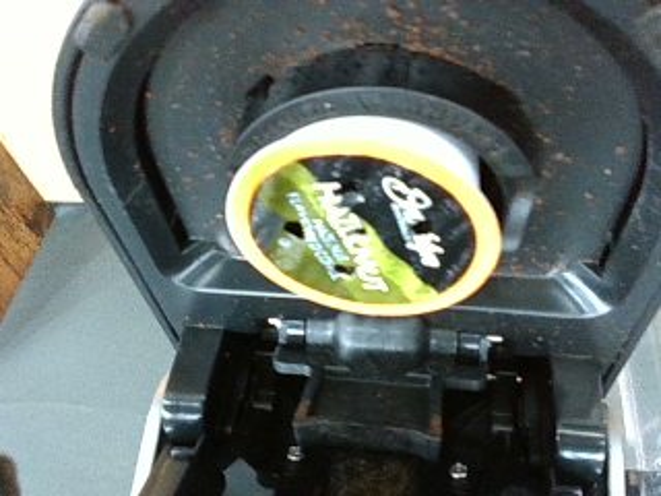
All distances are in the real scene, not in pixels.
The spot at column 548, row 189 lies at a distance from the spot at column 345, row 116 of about 4 cm.
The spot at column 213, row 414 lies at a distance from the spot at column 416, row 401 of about 5 cm.
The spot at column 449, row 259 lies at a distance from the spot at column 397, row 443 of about 5 cm.
